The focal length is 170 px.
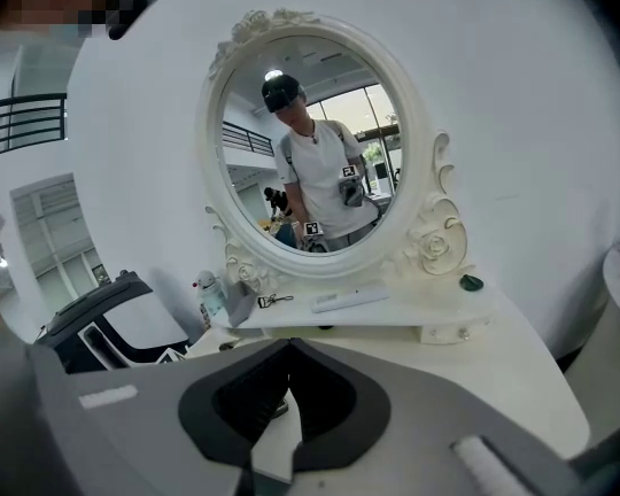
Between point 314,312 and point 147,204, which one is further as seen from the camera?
point 147,204

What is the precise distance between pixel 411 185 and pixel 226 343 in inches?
24.59

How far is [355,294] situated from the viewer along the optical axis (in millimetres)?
395

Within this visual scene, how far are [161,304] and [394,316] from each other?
87.6 cm

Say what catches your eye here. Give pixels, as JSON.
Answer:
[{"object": "oval mirror", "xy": [315, 140]}]

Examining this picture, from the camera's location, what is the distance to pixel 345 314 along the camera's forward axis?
37.3cm

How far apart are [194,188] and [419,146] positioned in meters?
0.59

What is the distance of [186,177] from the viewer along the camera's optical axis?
0.45 metres

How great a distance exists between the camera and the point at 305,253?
482 millimetres

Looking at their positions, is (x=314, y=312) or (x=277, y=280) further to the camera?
(x=277, y=280)

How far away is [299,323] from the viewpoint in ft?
1.26

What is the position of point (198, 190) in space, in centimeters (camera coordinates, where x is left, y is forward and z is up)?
(33.6, 45.3, 18.1)

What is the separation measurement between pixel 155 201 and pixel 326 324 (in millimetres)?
761

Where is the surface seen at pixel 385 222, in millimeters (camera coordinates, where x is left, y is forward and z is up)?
(-172, 385, 59)

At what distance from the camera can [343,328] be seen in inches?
17.49

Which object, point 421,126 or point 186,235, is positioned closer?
point 421,126

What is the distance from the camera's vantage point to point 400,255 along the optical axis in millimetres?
387

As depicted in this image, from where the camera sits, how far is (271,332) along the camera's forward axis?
464 mm
